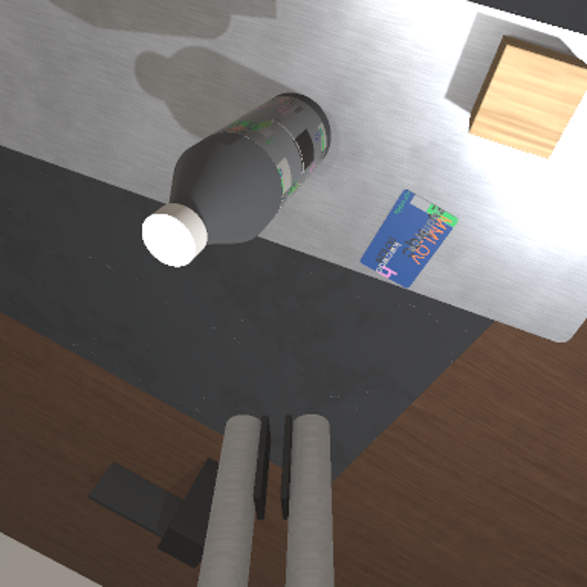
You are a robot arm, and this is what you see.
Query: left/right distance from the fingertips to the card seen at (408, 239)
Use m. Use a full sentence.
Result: The side-to-side move that centers the gripper on the card seen at (408, 239) is 0.094 metres to the right.
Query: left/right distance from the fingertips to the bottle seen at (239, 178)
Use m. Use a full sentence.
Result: The side-to-side move that centers the gripper on the bottle seen at (239, 178) is 0.032 metres to the left.
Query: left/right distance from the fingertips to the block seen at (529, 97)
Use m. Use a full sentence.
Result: The side-to-side move that centers the gripper on the block seen at (529, 97) is 0.142 metres to the right.
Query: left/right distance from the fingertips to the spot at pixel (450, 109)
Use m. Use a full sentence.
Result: The side-to-side move that centers the gripper on the spot at pixel (450, 109) is 0.112 metres to the right.
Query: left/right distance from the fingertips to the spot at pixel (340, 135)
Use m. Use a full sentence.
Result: The side-to-side move that centers the gripper on the spot at pixel (340, 135) is 0.031 metres to the right.
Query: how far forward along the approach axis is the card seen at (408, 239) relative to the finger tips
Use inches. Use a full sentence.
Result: The approach-axis offset between the TCP and the card seen at (408, 239) is 11.1 inches.
